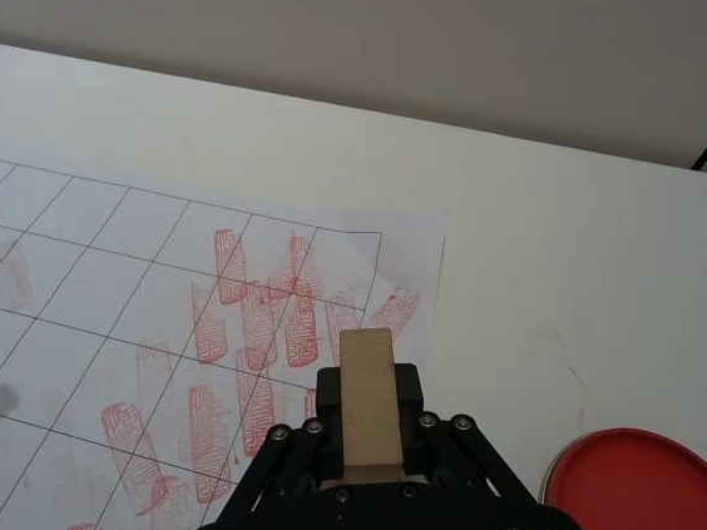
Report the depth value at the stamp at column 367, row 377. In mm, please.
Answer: The depth is 156mm.
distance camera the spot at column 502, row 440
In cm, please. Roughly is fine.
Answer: 19cm from the camera.
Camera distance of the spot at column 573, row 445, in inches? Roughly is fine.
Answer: Roughly 7in from the viewpoint.
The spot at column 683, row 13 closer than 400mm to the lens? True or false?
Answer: true
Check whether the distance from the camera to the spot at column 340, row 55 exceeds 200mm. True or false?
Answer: true
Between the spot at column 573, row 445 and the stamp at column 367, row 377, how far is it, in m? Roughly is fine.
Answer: Straight line: 0.09m.
